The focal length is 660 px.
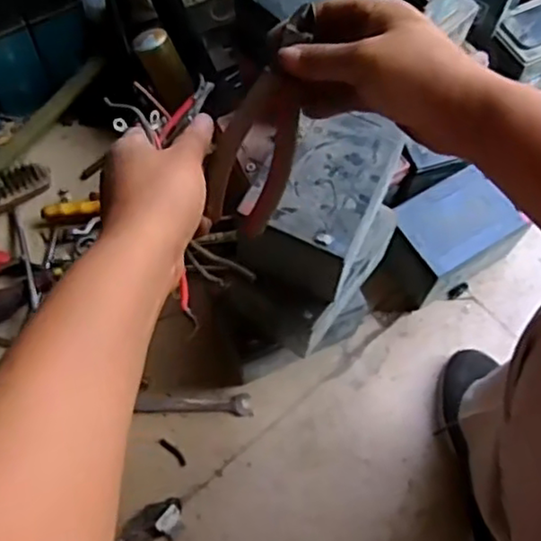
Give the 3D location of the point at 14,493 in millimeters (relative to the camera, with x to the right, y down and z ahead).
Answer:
(-89, 77, 237)

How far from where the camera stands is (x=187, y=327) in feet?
2.572

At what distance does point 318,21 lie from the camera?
15.25 inches

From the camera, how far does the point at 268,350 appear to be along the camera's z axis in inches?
27.47

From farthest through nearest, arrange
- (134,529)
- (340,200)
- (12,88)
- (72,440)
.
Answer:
(12,88) → (134,529) → (340,200) → (72,440)

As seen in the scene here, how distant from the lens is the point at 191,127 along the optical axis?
0.417 meters

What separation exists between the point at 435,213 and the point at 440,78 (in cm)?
40.0

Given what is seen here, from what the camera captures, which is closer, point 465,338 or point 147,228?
point 147,228

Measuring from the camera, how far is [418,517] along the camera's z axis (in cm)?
71.6

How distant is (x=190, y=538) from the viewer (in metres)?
0.712

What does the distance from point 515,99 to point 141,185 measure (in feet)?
0.652

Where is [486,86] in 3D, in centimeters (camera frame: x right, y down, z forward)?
(11.0, -9.3, 32.6)

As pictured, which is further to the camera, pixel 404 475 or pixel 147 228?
pixel 404 475

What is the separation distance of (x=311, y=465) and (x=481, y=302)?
11.35 inches

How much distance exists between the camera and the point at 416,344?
31.26 inches

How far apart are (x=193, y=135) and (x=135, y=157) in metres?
0.052

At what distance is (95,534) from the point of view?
0.867 feet

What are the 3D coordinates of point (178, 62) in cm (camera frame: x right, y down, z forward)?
(-11.9, -27.1, 83.0)

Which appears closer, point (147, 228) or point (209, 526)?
point (147, 228)

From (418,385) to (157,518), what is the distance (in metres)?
0.321

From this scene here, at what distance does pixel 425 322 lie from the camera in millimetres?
801

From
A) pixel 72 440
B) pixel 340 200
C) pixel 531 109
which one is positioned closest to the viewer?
pixel 72 440

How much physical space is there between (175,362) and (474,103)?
1.749 feet
